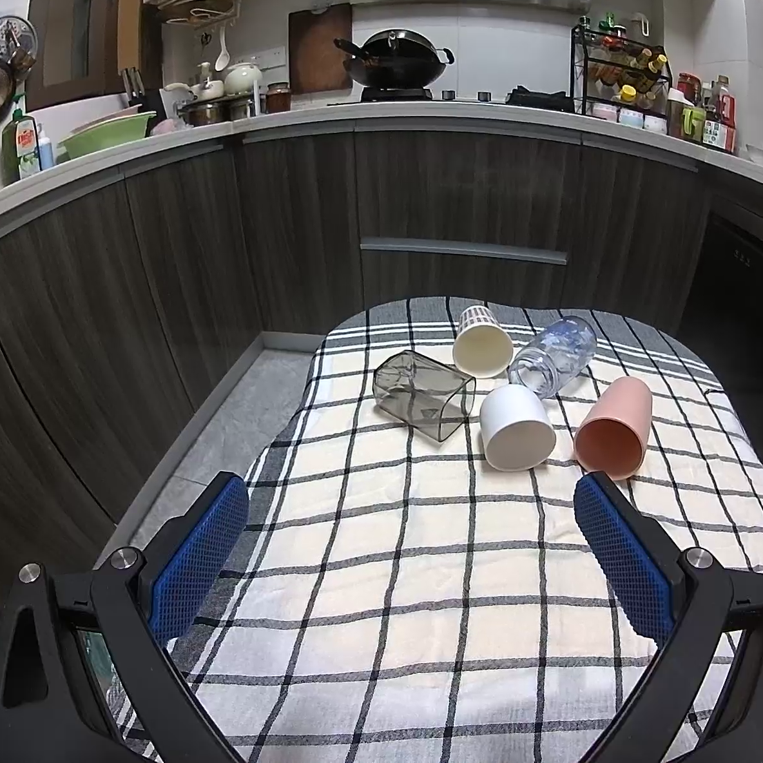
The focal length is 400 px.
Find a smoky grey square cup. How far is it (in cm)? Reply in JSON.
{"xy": [423, 394], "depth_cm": 38.0}
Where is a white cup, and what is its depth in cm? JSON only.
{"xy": [516, 426], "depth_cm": 33.3}
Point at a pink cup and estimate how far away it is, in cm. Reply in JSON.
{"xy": [614, 438], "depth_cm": 36.2}
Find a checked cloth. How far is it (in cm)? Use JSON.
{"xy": [416, 570], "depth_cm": 28.1}
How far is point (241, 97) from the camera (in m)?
1.184
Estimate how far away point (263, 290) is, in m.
1.241
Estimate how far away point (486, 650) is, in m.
0.222
